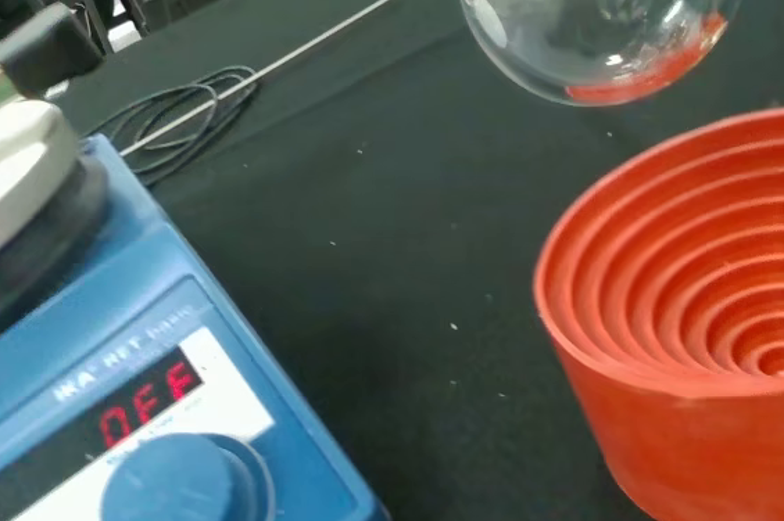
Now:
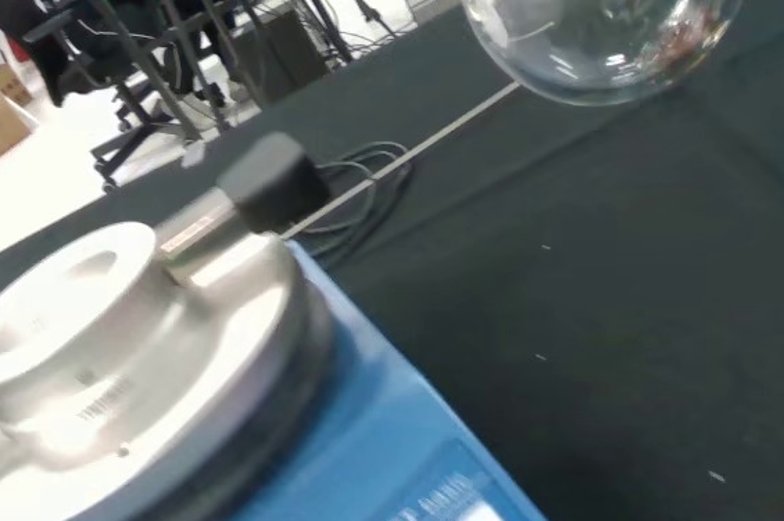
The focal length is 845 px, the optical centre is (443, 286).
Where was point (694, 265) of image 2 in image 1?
[477, 157]
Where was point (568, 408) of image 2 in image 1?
[342, 280]
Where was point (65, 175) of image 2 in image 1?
out of view
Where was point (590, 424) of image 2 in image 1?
[358, 292]
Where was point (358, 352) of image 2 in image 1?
[128, 220]
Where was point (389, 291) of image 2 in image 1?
[209, 194]
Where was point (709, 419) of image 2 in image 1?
[457, 280]
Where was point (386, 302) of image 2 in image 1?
[204, 204]
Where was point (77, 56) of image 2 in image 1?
out of view
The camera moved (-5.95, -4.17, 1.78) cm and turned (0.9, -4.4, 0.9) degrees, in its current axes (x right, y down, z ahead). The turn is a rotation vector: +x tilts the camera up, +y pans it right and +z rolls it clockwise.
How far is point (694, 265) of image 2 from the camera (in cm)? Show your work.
In image 1: (477, 157)
Lens distortion: small
Corrected for the turn = (477, 157) rotated by (-0.9, 4.4, -0.9) degrees = (540, 169)
Parallax in x = 540 − 694 = -154 px
Pixels from centre = 540 − 443 = 97 px
Depth = (focal length × move right − pixels from centre × move ahead) ÷ parallax = (845 × (-5.95) − 97 × 1.78) ÷ (-154) = (-5027.75 − 172.66) ÷ (-154) = -5200.41 ÷ (-154) = 33.8 cm
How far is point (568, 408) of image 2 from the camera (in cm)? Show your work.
In image 1: (342, 280)
Lens distortion: small
Corrected for the turn = (342, 280) rotated by (-0.9, 4.4, -0.9) degrees = (407, 294)
Parallax in x = 407 − 568 = -161 px
Pixels from centre = 407 − 443 = -36 px
Depth = (focal length × move right − pixels from centre × move ahead) ÷ parallax = (845 × (-5.95) − (-36) × 1.78) ÷ (-161) = (-5027.75 − (-64.08)) ÷ (-161) = -4963.67 ÷ (-161) = 30.8 cm
